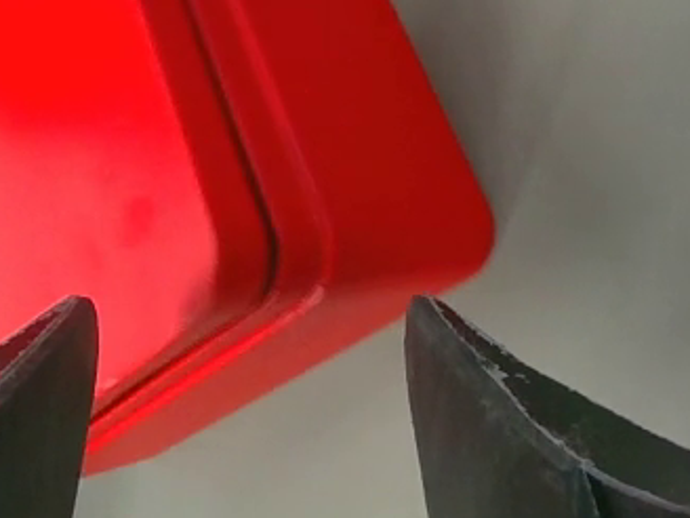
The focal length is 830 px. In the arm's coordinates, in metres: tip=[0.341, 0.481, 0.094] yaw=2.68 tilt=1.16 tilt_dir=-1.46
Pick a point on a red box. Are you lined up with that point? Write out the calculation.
Red box: at (160, 110)
Where the gripper would land if it went straight down: (286, 309)
Offset right in the picture ≈ -0.021 m
Offset up in the picture ≈ 0.039 m
Picture right, in the arm's axes = (cos(yaw), sin(yaw)) = (cos(2.68), sin(2.68)) = (-0.895, 0.445)
Picture up, in the arm's axes = (-sin(yaw), cos(yaw)) = (-0.445, -0.895)
Move = offset right × picture right + offset up × picture up = -0.021 × (-0.895, 0.445) + 0.039 × (-0.445, -0.895) = (0.001, -0.044) m
Target = tip + move = (0.341, 0.481) + (0.001, -0.044) = (0.342, 0.437) m
Distance to move = √(0.001² + (-0.044)²) = 0.044 m
Lined up (within 0.02 m)? 0.044 ≥ 0.02, so no
